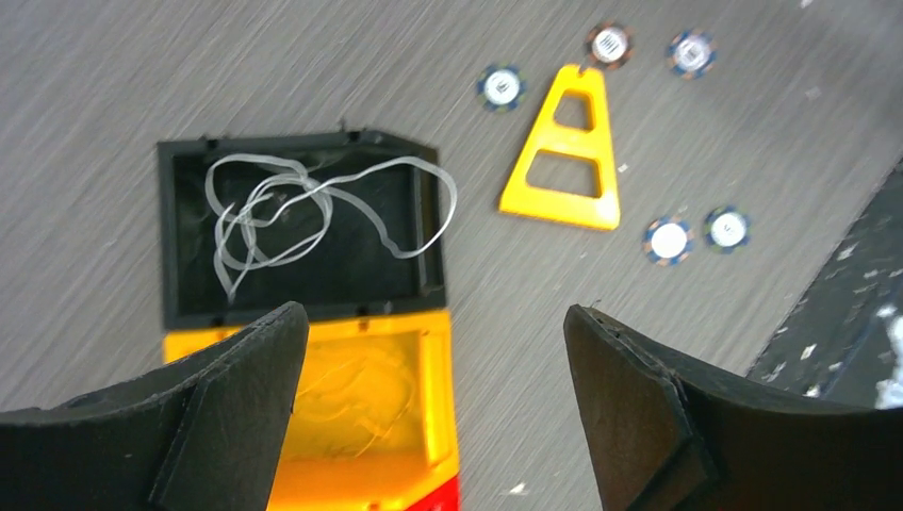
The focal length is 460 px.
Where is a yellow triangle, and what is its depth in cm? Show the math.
Position in the image: (556, 138)
Endpoints: (558, 222), (585, 71)
Apparent size = √((585 - 558)² + (222 - 71)²) = 153 px
Actual size ≈ 12.5 cm
Distance = focal length · actual size / apparent size = 460 · 12.5 / 153 = 37.6 cm
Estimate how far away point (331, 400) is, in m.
0.36
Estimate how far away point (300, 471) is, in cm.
33.2
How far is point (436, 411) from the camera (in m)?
0.32
